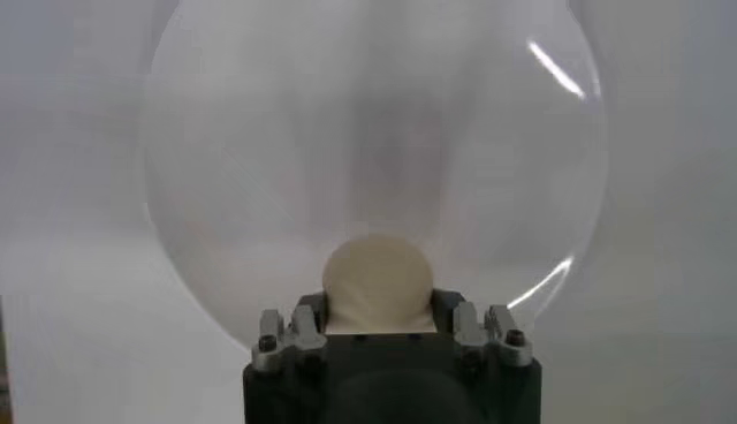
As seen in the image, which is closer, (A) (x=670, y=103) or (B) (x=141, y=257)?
(B) (x=141, y=257)

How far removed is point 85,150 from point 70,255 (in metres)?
0.074

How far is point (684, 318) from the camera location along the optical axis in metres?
0.323

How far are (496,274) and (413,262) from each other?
102 mm

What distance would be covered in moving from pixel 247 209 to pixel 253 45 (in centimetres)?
11.0

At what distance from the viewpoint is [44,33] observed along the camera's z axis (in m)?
0.248

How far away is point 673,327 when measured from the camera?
0.323 m

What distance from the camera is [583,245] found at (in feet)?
0.963

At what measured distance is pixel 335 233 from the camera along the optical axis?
281mm

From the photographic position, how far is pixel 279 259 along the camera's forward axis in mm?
276

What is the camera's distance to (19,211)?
257 mm

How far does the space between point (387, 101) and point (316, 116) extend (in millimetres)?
52

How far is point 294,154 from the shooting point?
0.888ft

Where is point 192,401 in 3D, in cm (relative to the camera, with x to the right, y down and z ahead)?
(-13.5, 13.8, 28.5)

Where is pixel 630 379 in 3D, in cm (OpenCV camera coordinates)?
(22.2, 13.7, 32.1)

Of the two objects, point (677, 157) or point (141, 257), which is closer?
point (141, 257)
